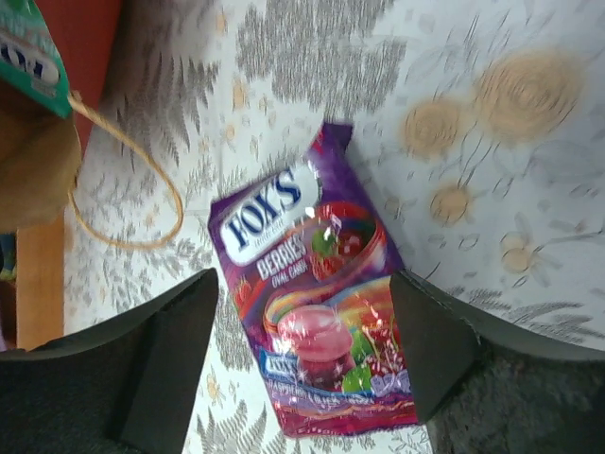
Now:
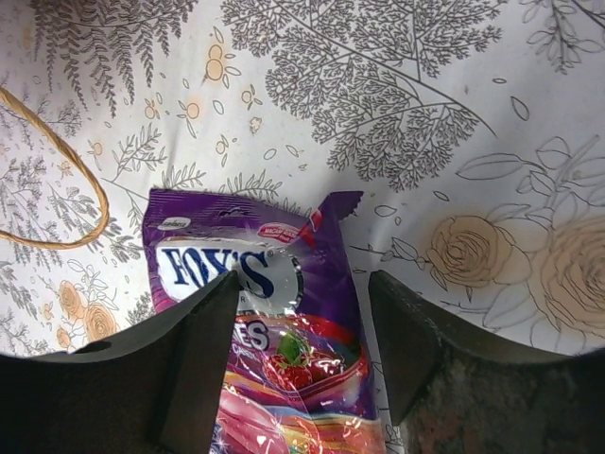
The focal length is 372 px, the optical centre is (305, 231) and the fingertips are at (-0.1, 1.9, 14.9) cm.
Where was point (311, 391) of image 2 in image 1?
[348, 271]
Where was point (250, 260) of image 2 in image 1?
[282, 180]
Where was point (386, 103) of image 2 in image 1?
[348, 60]
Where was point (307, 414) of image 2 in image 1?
[352, 290]
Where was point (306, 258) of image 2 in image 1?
[318, 161]
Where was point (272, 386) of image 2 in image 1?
[323, 283]
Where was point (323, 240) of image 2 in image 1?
[327, 147]
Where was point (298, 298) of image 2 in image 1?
[319, 195]
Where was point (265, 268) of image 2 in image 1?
[292, 181]
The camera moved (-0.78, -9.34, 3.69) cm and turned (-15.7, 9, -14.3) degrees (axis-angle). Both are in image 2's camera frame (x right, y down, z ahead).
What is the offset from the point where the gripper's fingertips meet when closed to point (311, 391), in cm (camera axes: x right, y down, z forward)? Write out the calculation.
Match in image 1: (348, 271)
Lens distortion: small
Without the rotation = (348, 271) rotated by (15.7, -9, 14.3) degrees = (291, 171)
Shift in y = 171 − 391 = -220 px
Pixels from centre = 171 − 231 = -60 px
Depth = (focal length × move down − pixels from centre × move ahead) / shift = (372 × (-9.34) − (-60) × 3.69) / (-220) = (-3474.48 − (-221.4)) / (-220) = -3253.08 / (-220) = 14.8 cm
Right of the camera = (x − centre x) × depth / focal length = (311 − 305) × 14.8 / 372 = 0.2 cm
Down from the camera = (y − centre y) × depth / focal length = (391 − 231) × 14.8 / 372 = 6.4 cm
Offset = (right, down, depth) − fingertips = (0.2, 6.4, 14.8) − (-0.1, 1.9, 14.9) = (0.3, 4.5, -0.1) cm
Would closing now pinch that exact spot? no
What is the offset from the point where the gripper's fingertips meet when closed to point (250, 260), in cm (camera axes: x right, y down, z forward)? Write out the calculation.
Match in image 1: (282, 180)
Lens distortion: small
Without the rotation = (282, 180) rotated by (15.7, -9, 14.3) degrees = (247, 55)
Shift in y = 55 − 260 = -205 px
Pixels from centre = 55 − 231 = -176 px
Depth = (focal length × move down − pixels from centre × move ahead) / shift = (372 × (-9.34) − (-176) × 3.69) / (-205) = (-3474.48 − (-649.44)) / (-205) = -2825.04 / (-205) = 13.8 cm
Right of the camera = (x − centre x) × depth / focal length = (250 − 305) × 13.8 / 372 = -2.0 cm
Down from the camera = (y − centre y) × depth / focal length = (260 − 231) × 13.8 / 372 = 1.1 cm
Offset = (right, down, depth) − fingertips = (-2.0, 1.1, 13.8) − (-0.1, 1.9, 14.9) = (-1.9, -0.8, -1.1) cm
Would closing now pinch that exact spot? maybe
